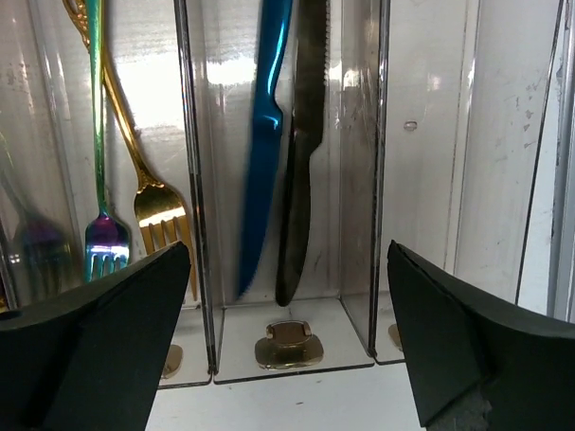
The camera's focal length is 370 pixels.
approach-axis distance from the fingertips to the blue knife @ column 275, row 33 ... 10.8 cm
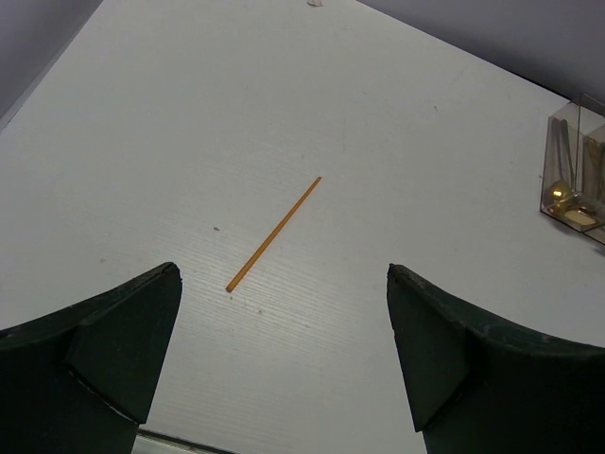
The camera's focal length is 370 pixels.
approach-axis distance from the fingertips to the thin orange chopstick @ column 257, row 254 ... 16.3 cm
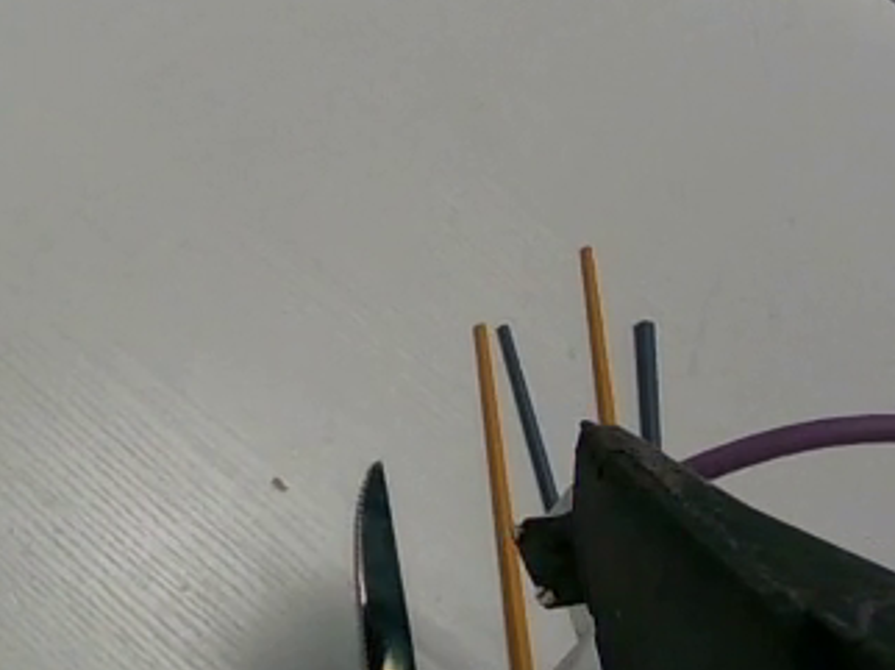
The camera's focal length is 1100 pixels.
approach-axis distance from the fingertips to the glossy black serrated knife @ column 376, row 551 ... 11.9 cm
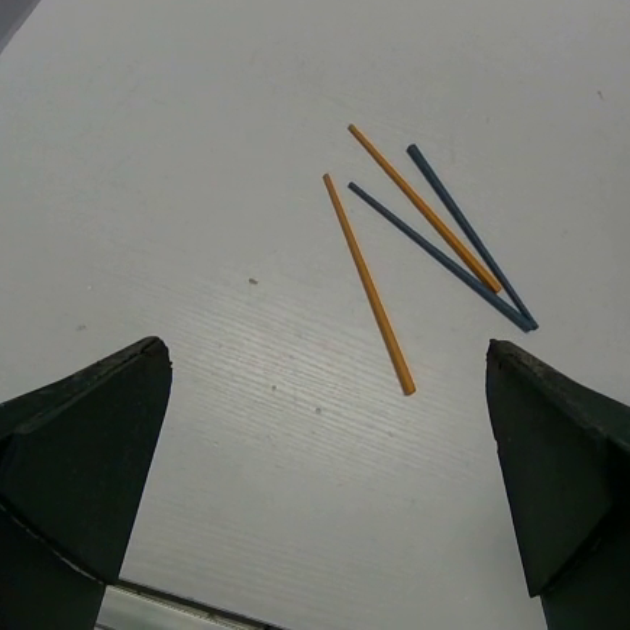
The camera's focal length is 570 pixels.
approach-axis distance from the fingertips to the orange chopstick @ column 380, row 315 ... 17.4 cm
